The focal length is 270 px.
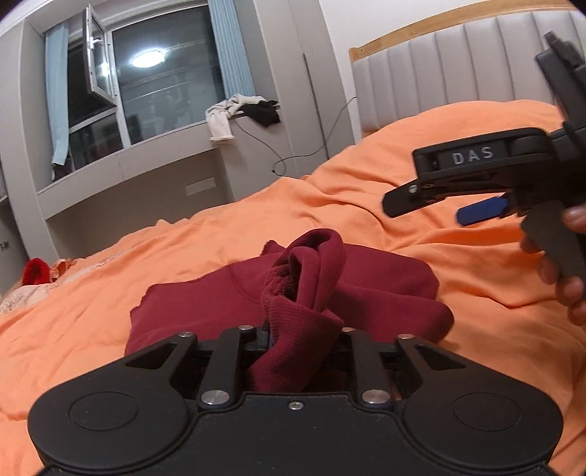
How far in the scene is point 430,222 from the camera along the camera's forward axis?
14.86 inches

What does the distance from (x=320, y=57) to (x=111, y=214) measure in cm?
201.1

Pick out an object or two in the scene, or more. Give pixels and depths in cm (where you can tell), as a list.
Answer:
- padded grey headboard (457,62): 73.7 cm
- dark red knitted garment (304,293)
- orange sheet (366,205): 41.5 cm

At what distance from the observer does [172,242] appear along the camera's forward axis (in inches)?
21.96

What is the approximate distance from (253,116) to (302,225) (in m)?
1.45

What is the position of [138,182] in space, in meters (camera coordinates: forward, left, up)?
(1.850, 1.259, 0.545)

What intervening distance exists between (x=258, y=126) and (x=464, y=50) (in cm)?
131.7

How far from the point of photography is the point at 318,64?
164.8cm

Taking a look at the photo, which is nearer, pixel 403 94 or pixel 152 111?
pixel 403 94

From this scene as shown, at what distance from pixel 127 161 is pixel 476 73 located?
6.106ft

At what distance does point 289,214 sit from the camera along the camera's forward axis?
524 mm

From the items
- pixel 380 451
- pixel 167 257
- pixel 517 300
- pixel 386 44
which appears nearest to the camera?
pixel 380 451

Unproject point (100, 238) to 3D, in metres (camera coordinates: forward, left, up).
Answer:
(1.834, 1.633, 0.103)

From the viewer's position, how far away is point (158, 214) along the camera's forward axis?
2.00 m

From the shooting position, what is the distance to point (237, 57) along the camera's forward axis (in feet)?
5.84

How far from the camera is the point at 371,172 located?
50.5cm

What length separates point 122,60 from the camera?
164.2 cm

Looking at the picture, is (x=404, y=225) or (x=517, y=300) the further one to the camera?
(x=404, y=225)
